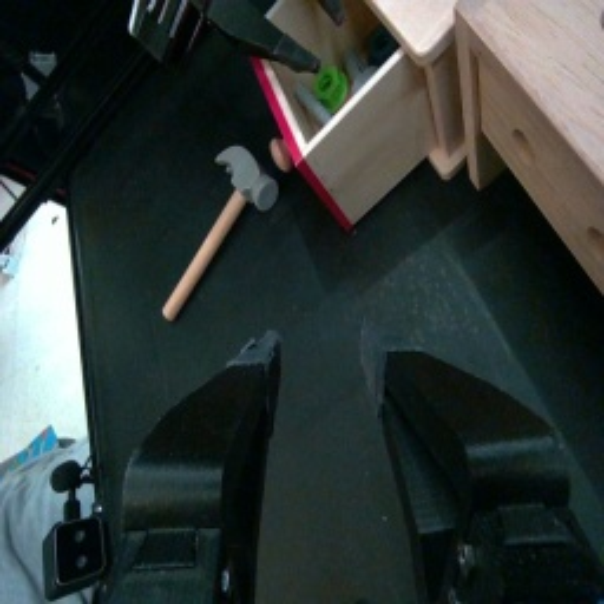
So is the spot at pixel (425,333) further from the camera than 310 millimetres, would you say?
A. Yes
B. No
B
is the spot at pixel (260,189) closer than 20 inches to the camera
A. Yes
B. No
A
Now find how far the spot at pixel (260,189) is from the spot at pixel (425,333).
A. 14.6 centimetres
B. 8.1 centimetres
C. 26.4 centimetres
A
